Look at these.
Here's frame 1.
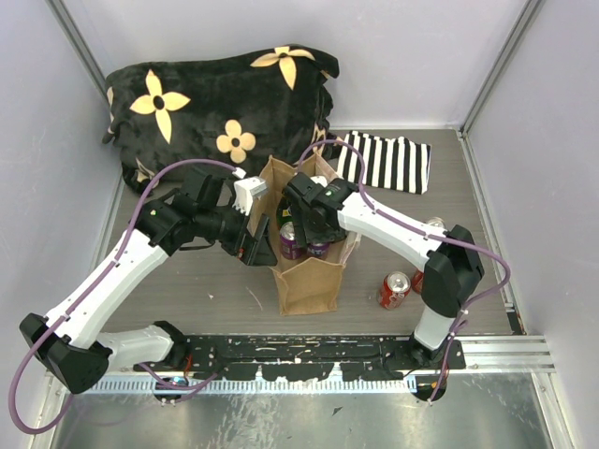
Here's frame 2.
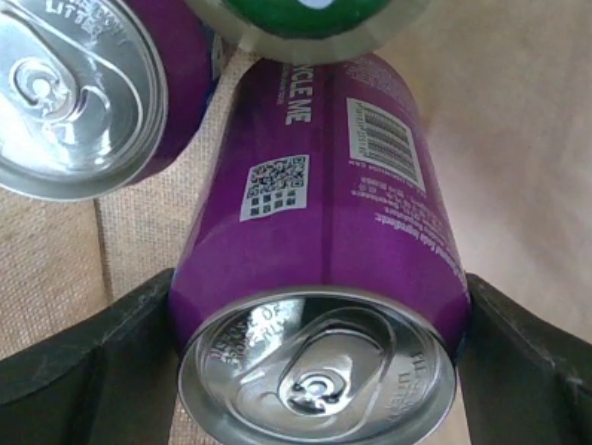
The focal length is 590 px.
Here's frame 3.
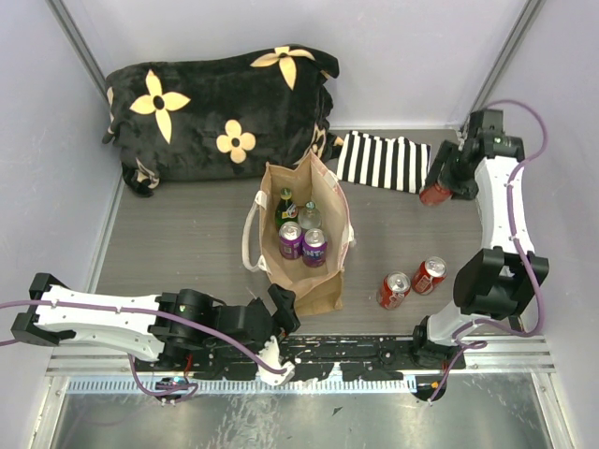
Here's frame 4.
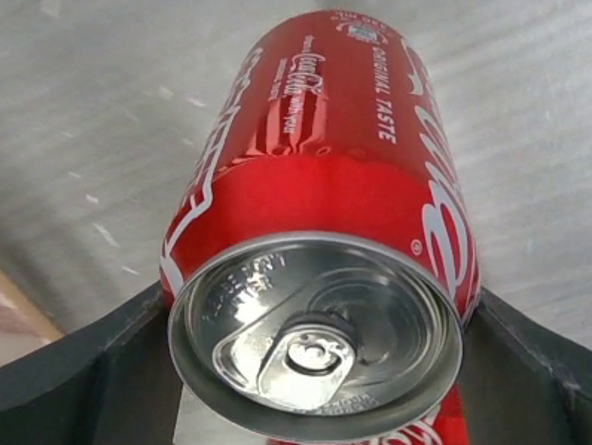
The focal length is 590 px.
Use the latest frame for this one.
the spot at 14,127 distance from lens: 0.343m
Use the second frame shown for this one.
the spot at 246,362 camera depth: 0.112m
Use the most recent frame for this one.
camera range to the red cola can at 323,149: 0.109m
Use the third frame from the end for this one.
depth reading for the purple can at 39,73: 0.122m
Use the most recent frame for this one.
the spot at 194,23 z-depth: 0.295m
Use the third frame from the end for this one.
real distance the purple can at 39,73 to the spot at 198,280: 0.055m
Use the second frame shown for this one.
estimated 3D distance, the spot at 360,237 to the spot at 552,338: 0.037m
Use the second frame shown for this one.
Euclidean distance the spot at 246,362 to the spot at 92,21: 0.073m
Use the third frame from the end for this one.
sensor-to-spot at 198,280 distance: 0.114m
